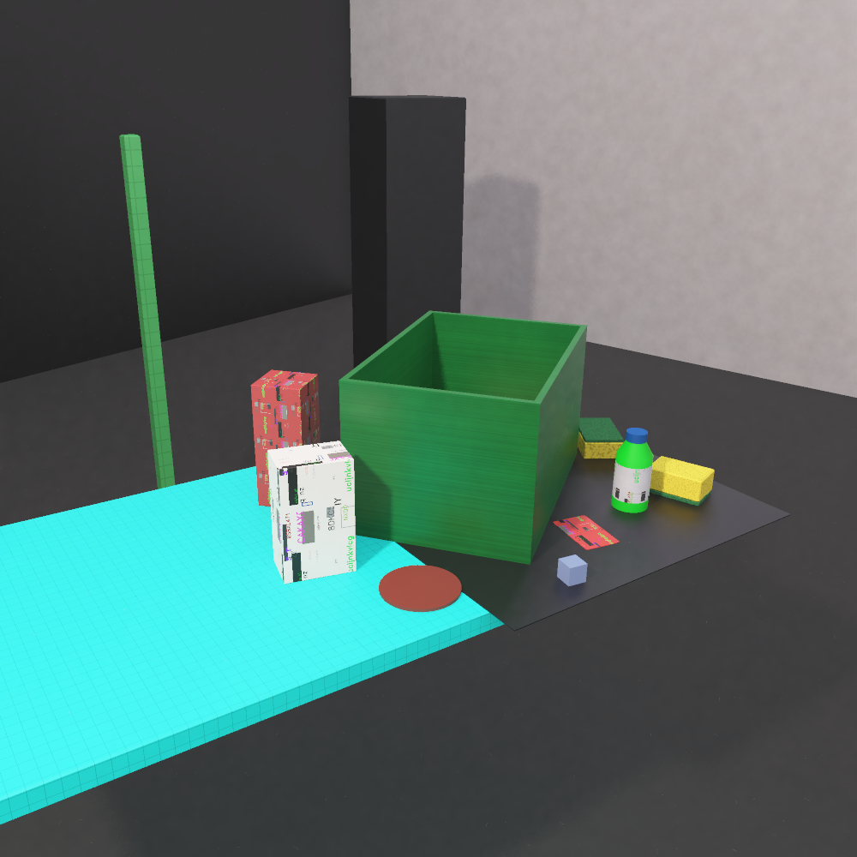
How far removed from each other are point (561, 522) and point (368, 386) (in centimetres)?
34.6

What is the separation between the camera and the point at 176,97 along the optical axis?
445.6 centimetres

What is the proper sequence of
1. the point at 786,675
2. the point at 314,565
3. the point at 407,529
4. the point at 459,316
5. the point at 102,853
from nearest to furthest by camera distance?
the point at 314,565
the point at 407,529
the point at 459,316
the point at 102,853
the point at 786,675

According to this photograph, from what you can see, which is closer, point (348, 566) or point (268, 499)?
point (348, 566)

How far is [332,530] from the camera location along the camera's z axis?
110.5cm

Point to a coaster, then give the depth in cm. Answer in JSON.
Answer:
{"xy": [420, 588], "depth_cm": 109.3}

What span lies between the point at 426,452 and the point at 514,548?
16.7 cm

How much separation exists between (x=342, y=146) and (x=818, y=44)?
8.929ft

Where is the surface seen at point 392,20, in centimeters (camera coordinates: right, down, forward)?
(-19.9, -228.9, 504.5)

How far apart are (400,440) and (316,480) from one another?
0.134 metres

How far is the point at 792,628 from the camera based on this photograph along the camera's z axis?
236.5 centimetres

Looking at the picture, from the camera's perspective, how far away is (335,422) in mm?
3700

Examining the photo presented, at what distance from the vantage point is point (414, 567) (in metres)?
1.138

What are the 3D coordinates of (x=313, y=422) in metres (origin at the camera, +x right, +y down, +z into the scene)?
(-0.165, -0.009, 1.285)

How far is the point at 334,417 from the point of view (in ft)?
12.286

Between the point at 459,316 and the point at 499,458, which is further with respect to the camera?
the point at 459,316

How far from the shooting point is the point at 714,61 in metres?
4.035

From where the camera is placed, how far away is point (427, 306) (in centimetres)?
309.4
